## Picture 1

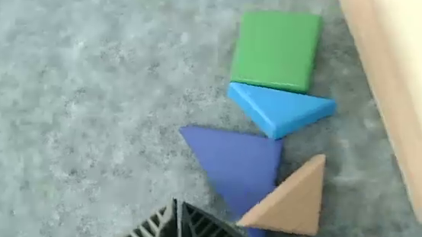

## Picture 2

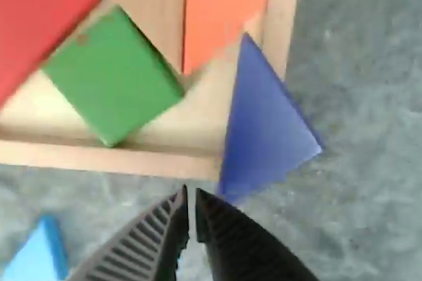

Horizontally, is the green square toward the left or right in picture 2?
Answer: left
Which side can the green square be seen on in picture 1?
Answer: right
